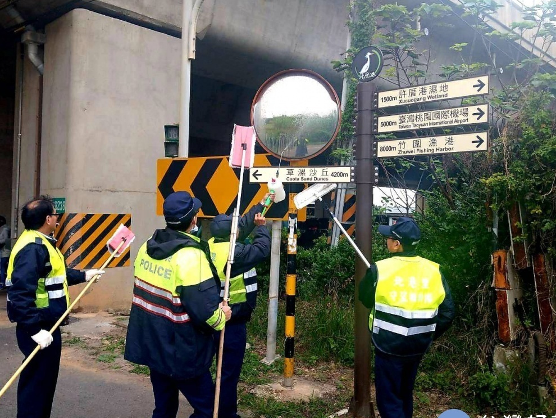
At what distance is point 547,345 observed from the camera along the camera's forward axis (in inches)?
183

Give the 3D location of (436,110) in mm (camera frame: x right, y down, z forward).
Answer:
(1256, -779, 4212)

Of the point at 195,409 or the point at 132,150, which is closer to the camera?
the point at 195,409

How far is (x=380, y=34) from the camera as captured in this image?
7526 millimetres

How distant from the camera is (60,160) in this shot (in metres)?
8.49

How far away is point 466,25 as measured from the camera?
1167cm

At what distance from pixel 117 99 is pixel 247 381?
5388mm

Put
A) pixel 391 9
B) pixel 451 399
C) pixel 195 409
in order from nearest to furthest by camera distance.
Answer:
pixel 195 409
pixel 451 399
pixel 391 9

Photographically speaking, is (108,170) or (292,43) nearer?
(108,170)

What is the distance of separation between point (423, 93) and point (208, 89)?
11212 millimetres

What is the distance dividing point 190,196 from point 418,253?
345 centimetres

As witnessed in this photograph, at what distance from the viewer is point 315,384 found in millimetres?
5336

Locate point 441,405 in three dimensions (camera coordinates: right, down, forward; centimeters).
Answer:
(147, 176, 479)

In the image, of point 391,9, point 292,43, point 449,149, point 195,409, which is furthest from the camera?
point 292,43

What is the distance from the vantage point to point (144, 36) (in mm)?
8965

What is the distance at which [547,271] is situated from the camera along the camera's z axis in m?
4.71

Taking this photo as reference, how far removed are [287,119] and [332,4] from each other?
25.7 ft

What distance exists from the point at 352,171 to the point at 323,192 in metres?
0.30

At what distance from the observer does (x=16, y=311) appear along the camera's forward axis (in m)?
3.54

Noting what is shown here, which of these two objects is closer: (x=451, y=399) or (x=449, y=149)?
(x=449, y=149)

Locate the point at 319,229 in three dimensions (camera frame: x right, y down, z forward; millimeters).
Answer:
(1052, 522, 13355)

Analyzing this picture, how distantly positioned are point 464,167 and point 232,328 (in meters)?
3.61

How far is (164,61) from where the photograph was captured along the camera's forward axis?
9.25 metres
